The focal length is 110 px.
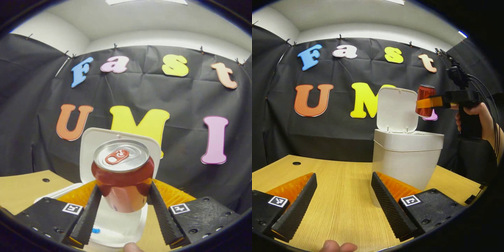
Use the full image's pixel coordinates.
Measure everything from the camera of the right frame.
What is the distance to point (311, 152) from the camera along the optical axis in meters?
0.640

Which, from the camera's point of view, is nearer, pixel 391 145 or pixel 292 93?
pixel 391 145

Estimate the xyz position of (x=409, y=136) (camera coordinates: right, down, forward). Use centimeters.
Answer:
(7.3, 2.6, 24.8)

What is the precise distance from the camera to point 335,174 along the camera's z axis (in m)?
0.470

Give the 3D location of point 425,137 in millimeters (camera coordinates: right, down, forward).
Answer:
(119, 32, 258)

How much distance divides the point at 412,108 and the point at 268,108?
92.2 centimetres

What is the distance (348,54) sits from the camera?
29.99 inches

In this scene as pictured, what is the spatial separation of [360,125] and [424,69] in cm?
88.4

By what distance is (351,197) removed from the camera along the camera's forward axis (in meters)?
0.315

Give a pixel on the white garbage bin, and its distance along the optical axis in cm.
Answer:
[404, 161], 25.1 cm

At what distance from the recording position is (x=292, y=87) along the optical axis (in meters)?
0.618

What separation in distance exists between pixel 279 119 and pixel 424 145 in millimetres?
854

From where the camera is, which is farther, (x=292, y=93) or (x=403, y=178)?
(x=292, y=93)

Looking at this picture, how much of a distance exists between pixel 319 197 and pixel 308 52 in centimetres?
119.5

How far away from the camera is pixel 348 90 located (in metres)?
0.745

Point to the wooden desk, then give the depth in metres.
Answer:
(337, 196), 0.301 metres

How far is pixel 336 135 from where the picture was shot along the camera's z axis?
2.258 ft

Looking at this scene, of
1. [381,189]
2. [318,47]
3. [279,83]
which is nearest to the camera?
[381,189]

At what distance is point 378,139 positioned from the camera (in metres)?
0.326
